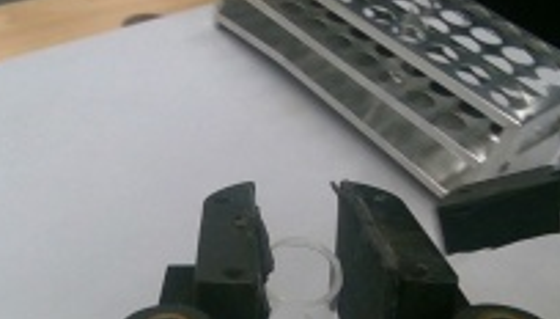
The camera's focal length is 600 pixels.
is point (492, 235) further away than 100 millimetres from cam
Answer: Yes
At what distance from the camera does point (350, 248) appear? Use mm. Leave out the unit.
Answer: 102
Which object, point (481, 226) or point (415, 226), has more distance to the camera?
Answer: point (481, 226)
Measured from the camera, is point (53, 48) farther than point (435, 259)?
Answer: Yes
